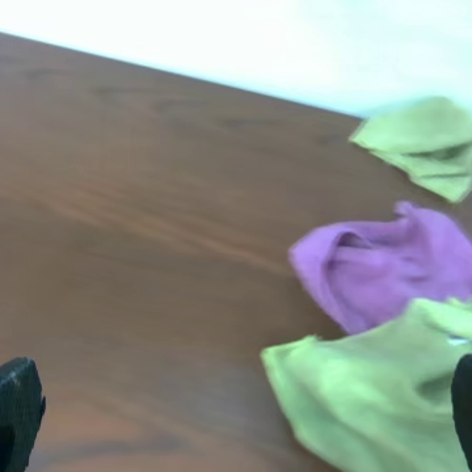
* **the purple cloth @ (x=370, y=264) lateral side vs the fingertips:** right
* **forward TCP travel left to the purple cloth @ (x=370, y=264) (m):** 0.279
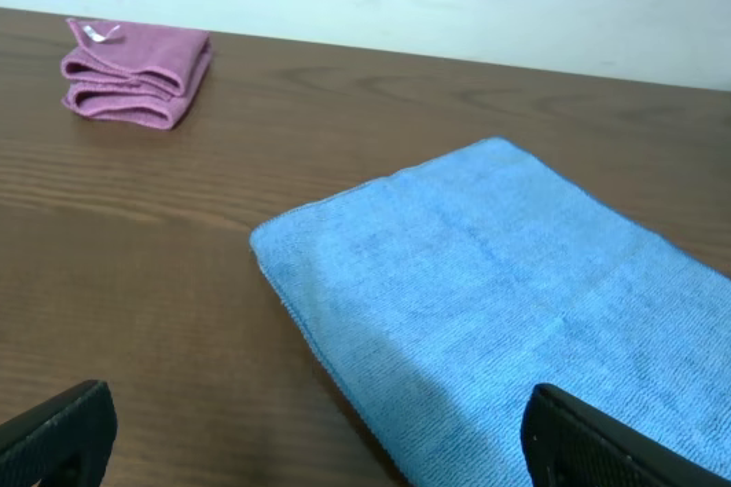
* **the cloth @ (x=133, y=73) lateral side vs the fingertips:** left
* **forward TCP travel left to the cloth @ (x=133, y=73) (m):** 0.330
